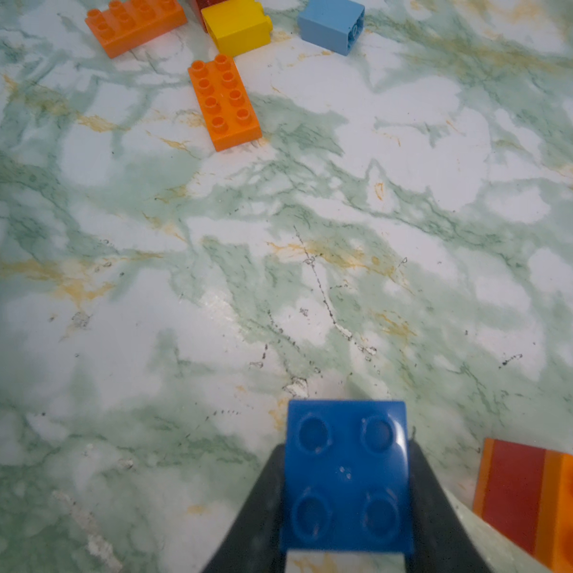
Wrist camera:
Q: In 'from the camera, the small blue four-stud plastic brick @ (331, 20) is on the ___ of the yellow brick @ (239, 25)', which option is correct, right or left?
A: Right.
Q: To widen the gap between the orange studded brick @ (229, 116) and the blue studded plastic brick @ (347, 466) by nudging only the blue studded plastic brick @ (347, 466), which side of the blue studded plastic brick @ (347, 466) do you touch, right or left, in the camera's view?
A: Left.
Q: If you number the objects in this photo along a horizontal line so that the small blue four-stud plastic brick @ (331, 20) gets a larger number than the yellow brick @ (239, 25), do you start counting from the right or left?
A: Left.
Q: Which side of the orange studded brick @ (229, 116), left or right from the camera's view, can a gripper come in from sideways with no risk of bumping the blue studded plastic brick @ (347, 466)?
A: Left.
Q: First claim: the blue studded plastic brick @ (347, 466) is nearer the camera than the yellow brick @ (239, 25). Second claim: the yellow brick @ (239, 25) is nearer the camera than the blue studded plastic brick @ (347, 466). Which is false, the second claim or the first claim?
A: The second claim.
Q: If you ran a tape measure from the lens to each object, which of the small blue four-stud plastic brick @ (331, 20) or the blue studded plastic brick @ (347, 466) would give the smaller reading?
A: The blue studded plastic brick.
